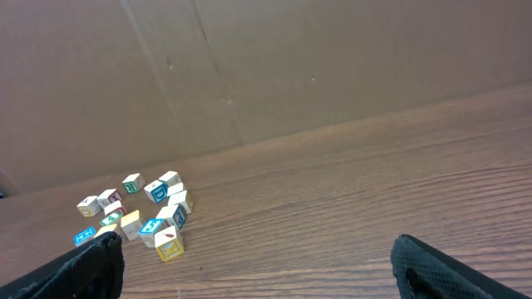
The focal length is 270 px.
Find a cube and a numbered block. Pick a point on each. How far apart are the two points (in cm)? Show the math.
Cube: at (169, 240), depth ≈ 36.5 cm
Numbered block: at (155, 224), depth ≈ 40.4 cm
Gap across the image ≈ 3.5 cm
Depth gap = 40.4 - 36.5 = 3.9 cm
Distance = sqrt(gap across the image^2 + depth gap^2) = sqrt(3.5^2 + 3.9^2) = 5.2 cm
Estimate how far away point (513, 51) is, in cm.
51.0
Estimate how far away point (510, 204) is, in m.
0.29
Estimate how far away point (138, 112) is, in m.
0.66
